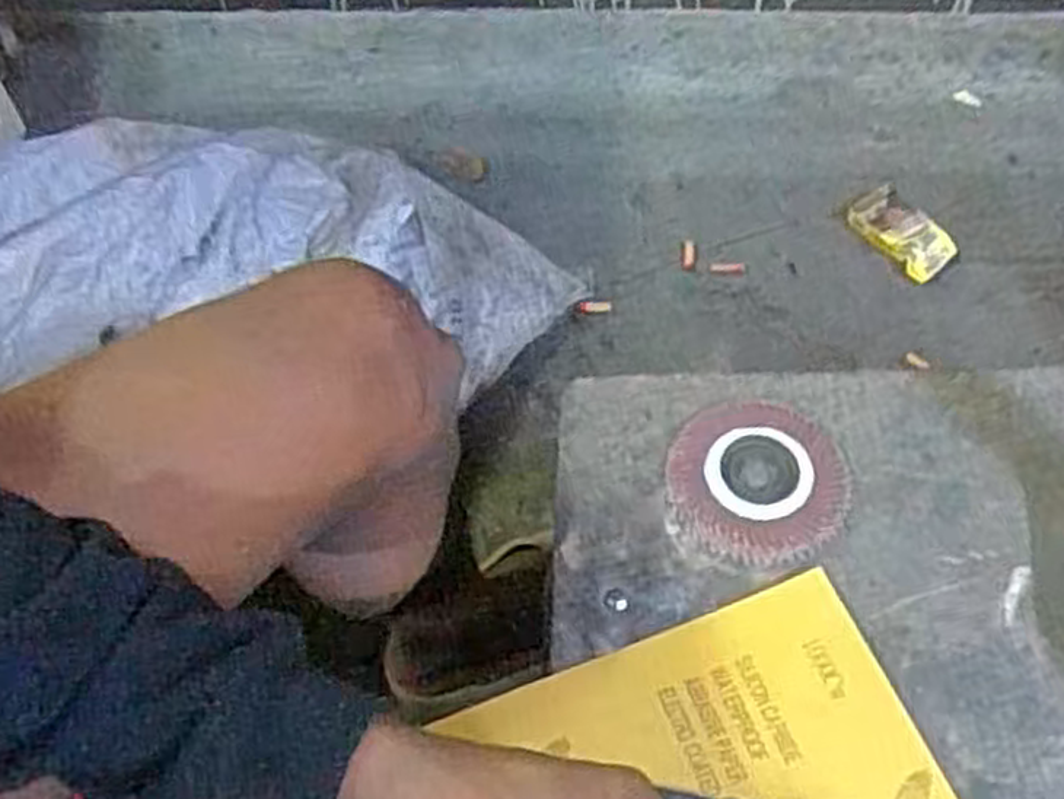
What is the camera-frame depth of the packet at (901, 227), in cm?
112.3
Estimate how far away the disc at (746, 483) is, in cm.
51.0
